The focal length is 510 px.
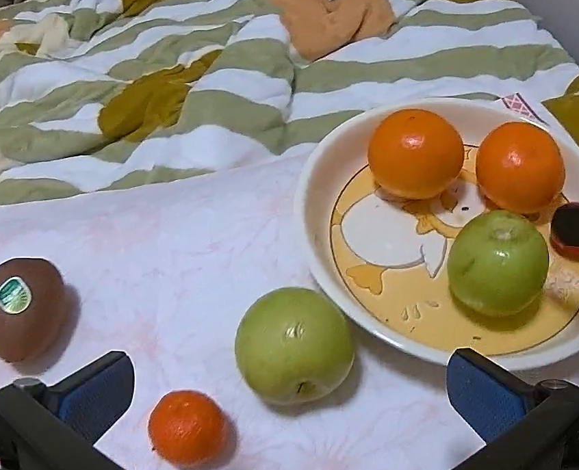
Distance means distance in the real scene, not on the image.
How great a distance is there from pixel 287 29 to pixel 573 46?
0.645m

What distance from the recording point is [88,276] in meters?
0.300

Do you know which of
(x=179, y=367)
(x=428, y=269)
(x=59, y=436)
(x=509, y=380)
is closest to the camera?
(x=59, y=436)

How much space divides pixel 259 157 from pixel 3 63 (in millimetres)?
561

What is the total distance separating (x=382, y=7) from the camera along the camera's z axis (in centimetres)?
83.0

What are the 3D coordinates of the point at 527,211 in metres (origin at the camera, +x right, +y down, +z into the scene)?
(0.144, -0.014, 0.286)

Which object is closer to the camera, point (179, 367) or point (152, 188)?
point (179, 367)

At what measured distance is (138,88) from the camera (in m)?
0.716

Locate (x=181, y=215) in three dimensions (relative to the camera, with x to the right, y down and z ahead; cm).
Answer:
(-7.0, -1.2, 32.7)

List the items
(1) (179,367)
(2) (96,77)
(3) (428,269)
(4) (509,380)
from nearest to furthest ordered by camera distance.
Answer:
(4) (509,380)
(1) (179,367)
(3) (428,269)
(2) (96,77)

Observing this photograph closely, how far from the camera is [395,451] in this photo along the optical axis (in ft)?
0.724

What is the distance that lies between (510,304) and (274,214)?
0.509 feet

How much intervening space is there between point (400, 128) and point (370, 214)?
0.181ft

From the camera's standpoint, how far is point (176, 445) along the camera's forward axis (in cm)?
20.7

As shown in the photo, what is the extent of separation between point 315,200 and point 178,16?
0.767 metres

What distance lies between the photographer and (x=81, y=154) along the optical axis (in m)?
0.681

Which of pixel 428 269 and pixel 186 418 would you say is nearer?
pixel 186 418

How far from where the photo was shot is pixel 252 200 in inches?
13.05

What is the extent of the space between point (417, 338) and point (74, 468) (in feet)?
0.685

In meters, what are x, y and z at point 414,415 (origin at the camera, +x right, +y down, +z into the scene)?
(0.060, 0.087, 0.232)

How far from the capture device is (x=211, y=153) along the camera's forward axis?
1.914 ft

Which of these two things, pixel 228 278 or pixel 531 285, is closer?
pixel 531 285

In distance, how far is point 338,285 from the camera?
0.253 m
